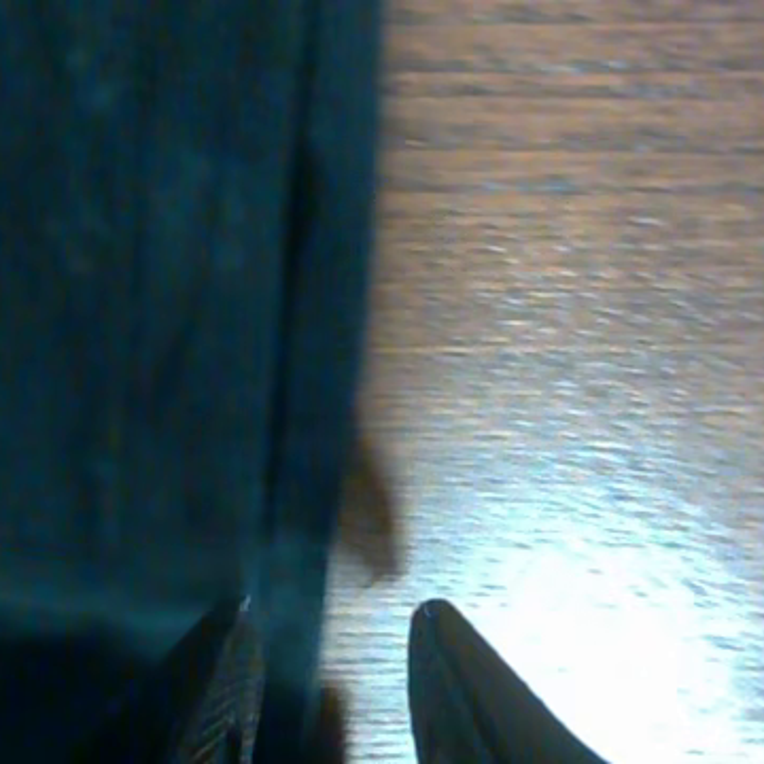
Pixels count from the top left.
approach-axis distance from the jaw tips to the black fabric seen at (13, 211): 2.4 cm
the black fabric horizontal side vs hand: Left
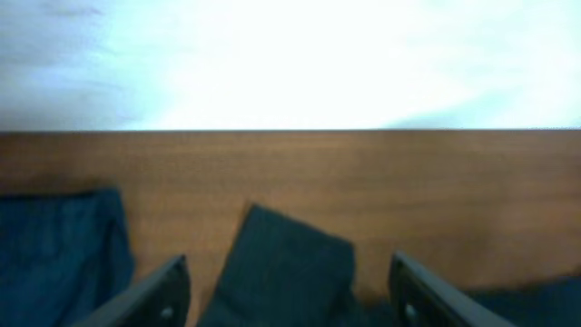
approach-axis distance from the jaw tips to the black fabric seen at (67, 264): 11.9 cm
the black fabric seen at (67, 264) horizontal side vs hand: Left
